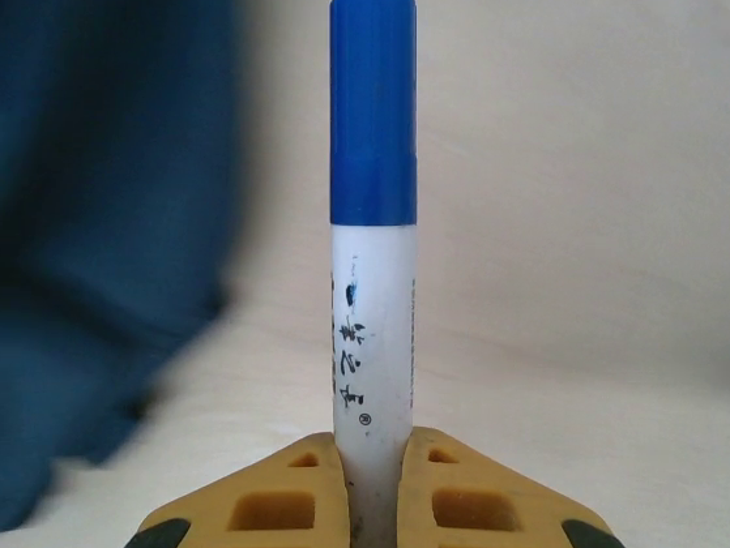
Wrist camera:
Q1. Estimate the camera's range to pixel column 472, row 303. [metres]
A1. 0.157 m.

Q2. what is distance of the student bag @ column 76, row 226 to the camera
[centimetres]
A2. 19.3 cm.

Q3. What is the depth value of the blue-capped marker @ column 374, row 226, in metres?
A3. 0.072 m.

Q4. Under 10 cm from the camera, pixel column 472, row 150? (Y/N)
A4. N.

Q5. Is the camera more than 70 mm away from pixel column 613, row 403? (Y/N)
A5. Y.

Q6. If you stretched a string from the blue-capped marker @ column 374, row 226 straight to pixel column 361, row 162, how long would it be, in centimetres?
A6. 0.9 cm.

